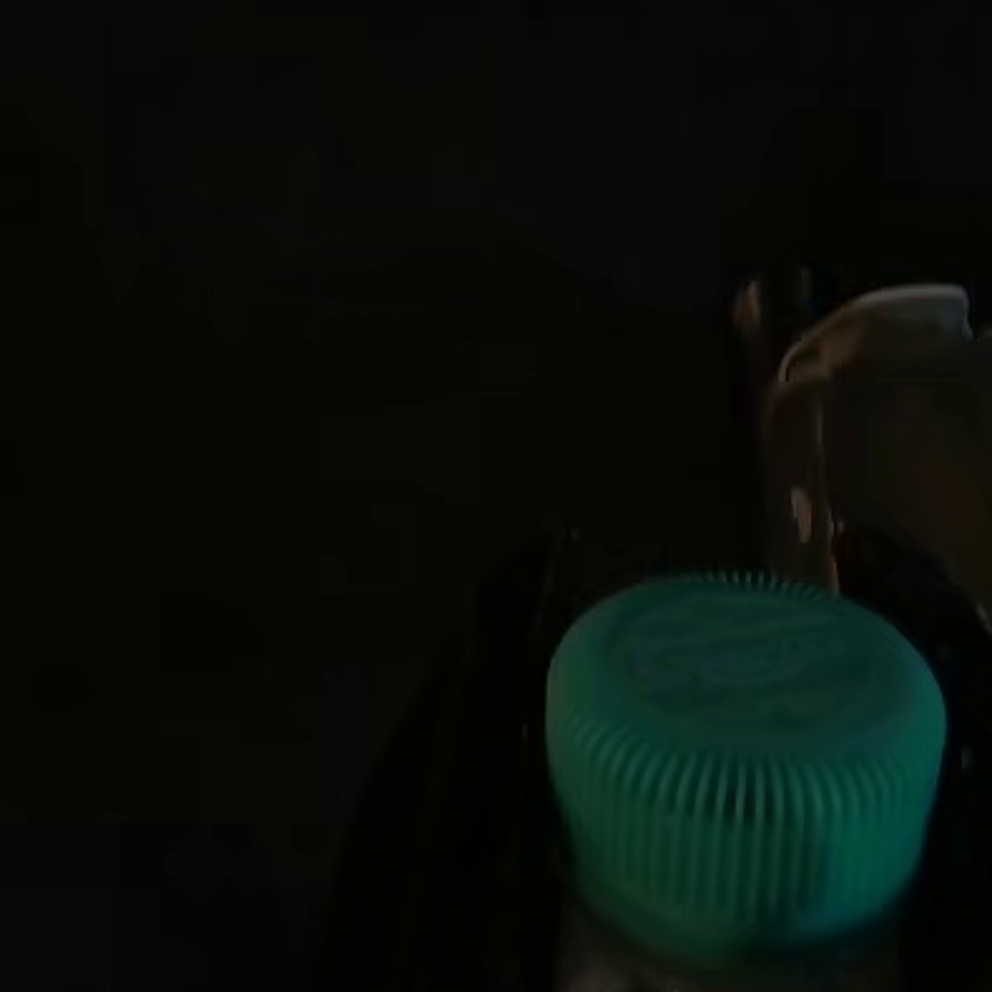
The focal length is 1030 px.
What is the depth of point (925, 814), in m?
0.069
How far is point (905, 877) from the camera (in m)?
0.067
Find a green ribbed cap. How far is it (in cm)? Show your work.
Pixel: (744, 727)
Opposite edges: (551, 768), (938, 768)
Size in the image = 938 - 551 = 387 px
Actual size ≈ 2.6 cm
Depth = focal length · actual size / size in the image = 1030 · 2.6 / 387 = 6.9 cm
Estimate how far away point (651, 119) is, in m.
0.574
